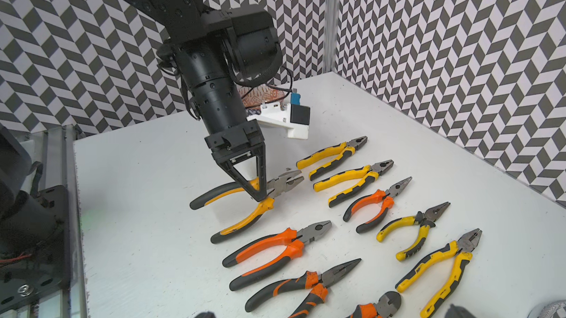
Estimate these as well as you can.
Query: If the image is read out row by row starting from the top, is the removed pliers at pixel (331, 277) reached after the yellow-and-black pliers at pixel (345, 149)? Format: JSON
Result: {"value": "yes"}
Query: Is nudging the yellow-and-black pliers at pixel (345, 149) to the right in the camera frame the way to close the gap between it and the gripper? Format: JSON
Result: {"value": "no"}
